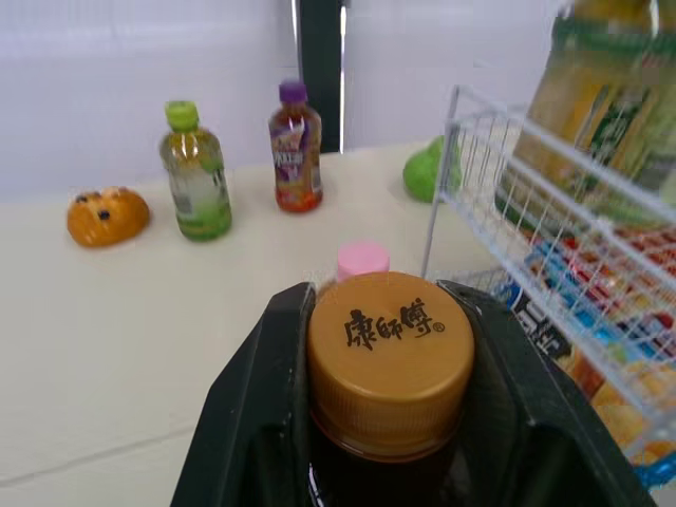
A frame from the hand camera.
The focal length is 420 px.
<question>Quick one: is the purple-capped bottle near <294, 148> under 0.11 m wide? Yes or no?</question>
<answer>Yes</answer>
<question>If you measured from the camera, would the gold-brown cap near <390, 354> or the purple-capped bottle near <294, 148> be closer?</question>
<answer>gold-brown cap</answer>
<question>0.01 m: is the gold-brown cap near <390, 354> wider than that? Yes or no?</question>
<answer>Yes</answer>
